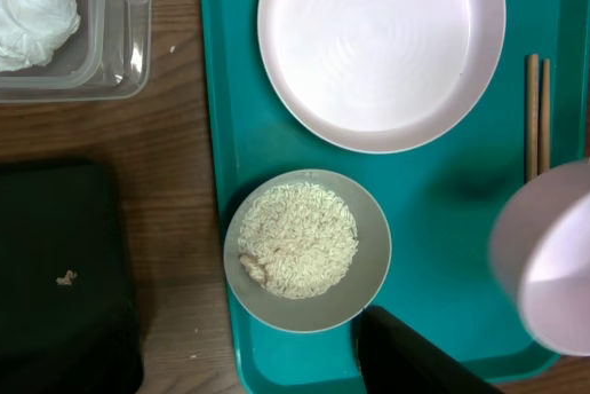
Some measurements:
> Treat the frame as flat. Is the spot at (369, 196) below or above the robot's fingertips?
Above.
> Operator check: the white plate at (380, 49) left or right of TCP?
Right.
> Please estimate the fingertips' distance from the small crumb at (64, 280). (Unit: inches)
9.9 in.
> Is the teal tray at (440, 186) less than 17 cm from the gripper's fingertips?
No.
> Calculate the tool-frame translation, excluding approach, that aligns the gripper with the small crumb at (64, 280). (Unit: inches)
5.8 in left; 4.8 in down.
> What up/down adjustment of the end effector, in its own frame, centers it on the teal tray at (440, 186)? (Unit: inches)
2.5 in down.
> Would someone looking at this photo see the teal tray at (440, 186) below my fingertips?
No.
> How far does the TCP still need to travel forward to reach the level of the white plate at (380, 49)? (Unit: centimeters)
23.7 cm.
